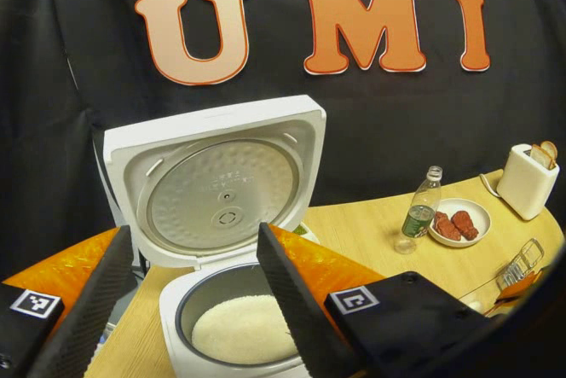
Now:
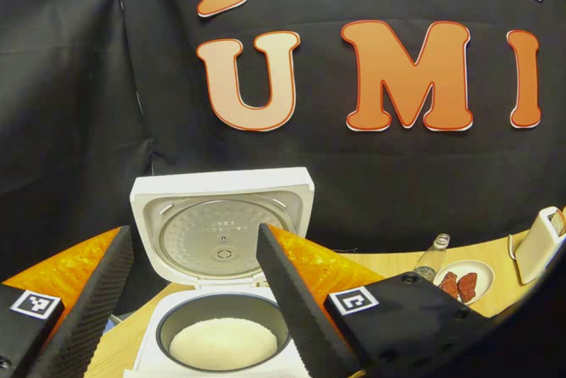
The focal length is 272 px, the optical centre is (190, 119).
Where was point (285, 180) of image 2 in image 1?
[294, 107]
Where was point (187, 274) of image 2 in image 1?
[183, 254]
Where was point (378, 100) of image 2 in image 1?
[334, 43]
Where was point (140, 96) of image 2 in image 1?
[70, 66]
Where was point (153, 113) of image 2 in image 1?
[86, 82]
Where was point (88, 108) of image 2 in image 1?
[16, 80]
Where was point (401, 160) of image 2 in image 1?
[361, 102]
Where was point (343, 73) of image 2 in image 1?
[297, 19]
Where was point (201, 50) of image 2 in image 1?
[140, 5]
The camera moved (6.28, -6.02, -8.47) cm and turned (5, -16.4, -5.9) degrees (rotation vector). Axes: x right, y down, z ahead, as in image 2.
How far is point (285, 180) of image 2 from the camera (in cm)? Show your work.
Same point in image 1: (294, 107)
Lens distortion: too large to triangulate
Estimated depth ~ 30.6 cm
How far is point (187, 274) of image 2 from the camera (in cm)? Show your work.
Same point in image 1: (183, 254)
Lens distortion: too large to triangulate
Estimated depth ~ 38.5 cm
